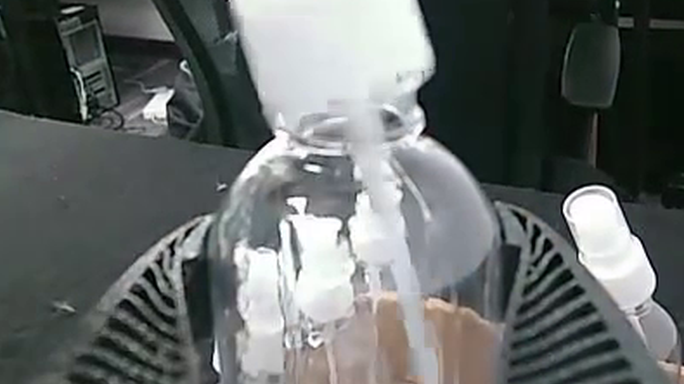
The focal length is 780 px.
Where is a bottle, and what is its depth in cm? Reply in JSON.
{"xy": [374, 224], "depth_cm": 11.1}
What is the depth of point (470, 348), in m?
0.11
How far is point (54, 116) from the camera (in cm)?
237.0
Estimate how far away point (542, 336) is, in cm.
9.7
